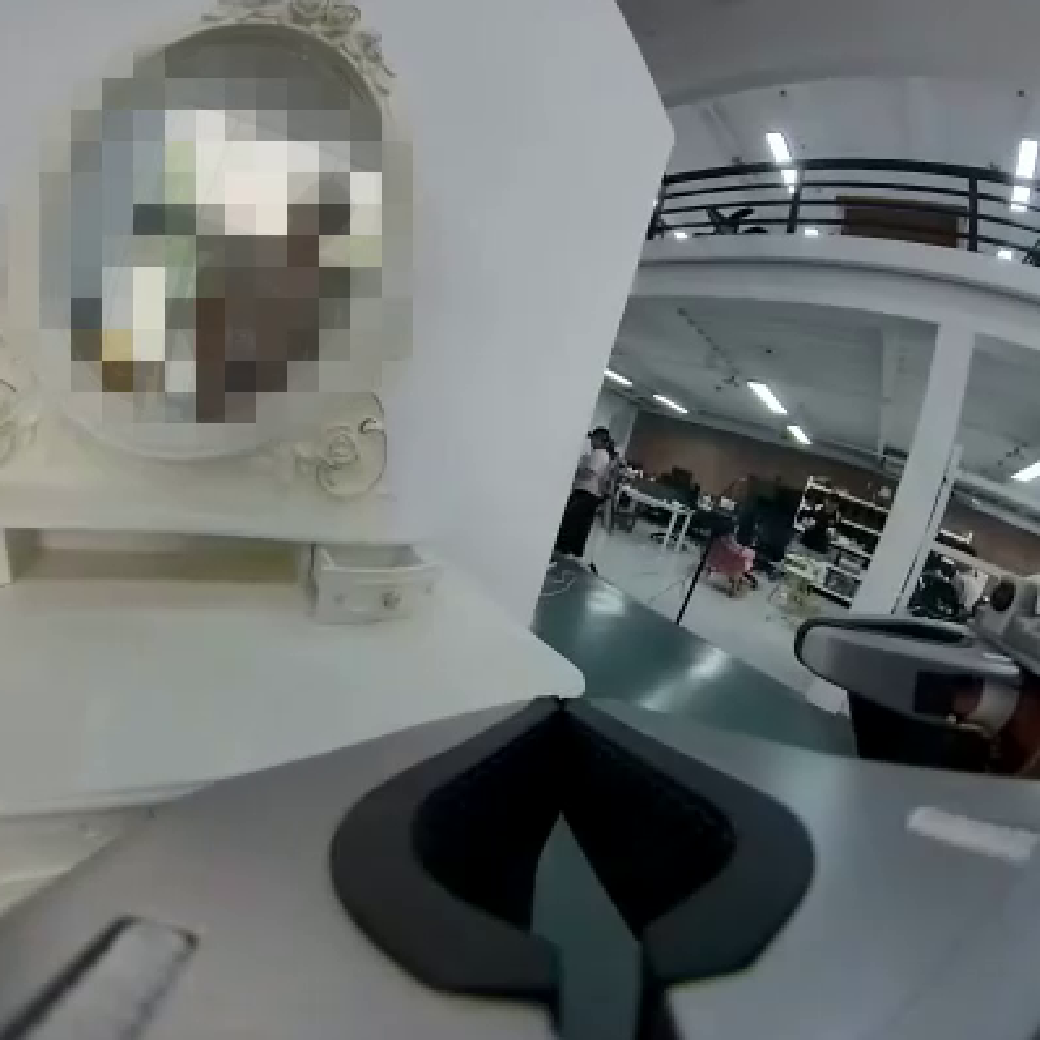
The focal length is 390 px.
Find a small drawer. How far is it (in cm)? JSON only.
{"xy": [367, 586], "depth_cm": 46.3}
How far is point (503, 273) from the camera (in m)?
0.692
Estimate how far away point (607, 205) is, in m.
0.811
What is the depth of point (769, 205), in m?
2.458
